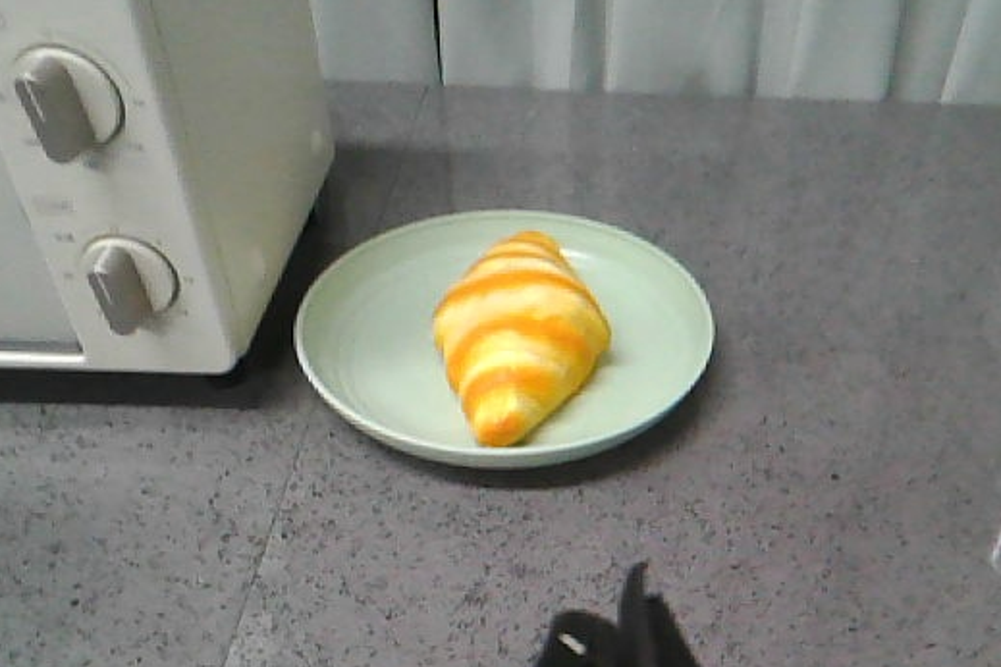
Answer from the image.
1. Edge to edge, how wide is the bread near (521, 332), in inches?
3 in
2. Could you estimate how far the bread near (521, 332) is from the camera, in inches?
16 in
